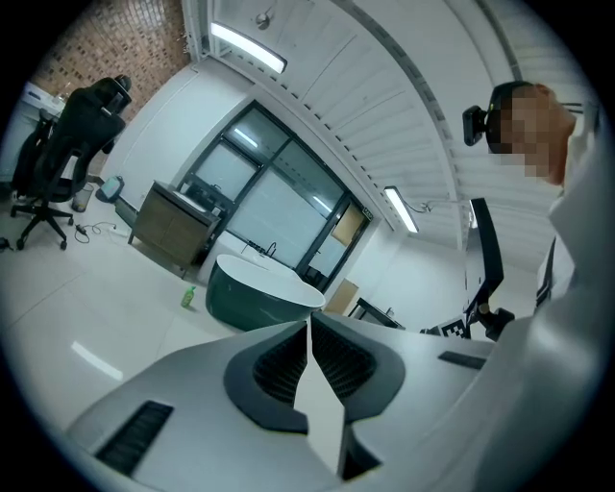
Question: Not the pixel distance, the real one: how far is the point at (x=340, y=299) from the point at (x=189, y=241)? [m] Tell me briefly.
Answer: I get 2.94 meters.

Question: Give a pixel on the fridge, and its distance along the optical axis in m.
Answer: I can't spot any fridge.

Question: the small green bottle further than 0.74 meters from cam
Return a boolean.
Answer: True

